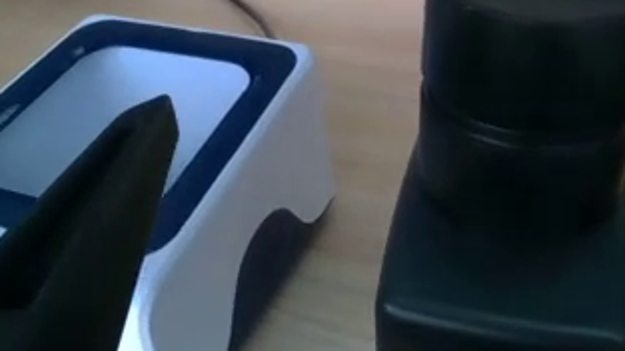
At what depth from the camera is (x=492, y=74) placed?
0.241ft

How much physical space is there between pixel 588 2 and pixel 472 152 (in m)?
0.023

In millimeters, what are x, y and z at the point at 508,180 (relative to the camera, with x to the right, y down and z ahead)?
(25, 1, 81)

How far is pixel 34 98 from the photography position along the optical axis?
21.3cm

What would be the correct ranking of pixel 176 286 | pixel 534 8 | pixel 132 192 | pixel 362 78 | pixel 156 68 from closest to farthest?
1. pixel 534 8
2. pixel 132 192
3. pixel 176 286
4. pixel 156 68
5. pixel 362 78

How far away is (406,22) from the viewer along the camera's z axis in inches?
14.44

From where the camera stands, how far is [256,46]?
0.696ft

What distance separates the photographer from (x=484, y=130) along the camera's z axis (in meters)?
0.079

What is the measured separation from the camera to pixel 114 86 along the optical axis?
213 millimetres

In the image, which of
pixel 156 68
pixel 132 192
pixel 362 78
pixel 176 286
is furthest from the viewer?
pixel 362 78

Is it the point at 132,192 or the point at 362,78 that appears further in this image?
the point at 362,78

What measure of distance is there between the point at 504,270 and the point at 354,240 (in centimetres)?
15.1

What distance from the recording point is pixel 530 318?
7.9 cm

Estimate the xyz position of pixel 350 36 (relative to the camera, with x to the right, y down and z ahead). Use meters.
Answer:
(0.021, -0.078, 0.362)

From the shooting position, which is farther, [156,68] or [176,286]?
[156,68]

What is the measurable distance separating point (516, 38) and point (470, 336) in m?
0.037

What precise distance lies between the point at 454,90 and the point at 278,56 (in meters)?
0.134

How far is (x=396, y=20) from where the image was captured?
1.215 ft

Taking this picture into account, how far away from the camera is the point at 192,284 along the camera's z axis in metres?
0.164

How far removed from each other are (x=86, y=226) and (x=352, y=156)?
0.189m

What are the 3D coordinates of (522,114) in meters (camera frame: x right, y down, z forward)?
(0.025, -0.007, 0.075)

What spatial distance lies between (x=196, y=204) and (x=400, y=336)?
9.2cm

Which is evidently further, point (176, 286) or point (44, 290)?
point (176, 286)
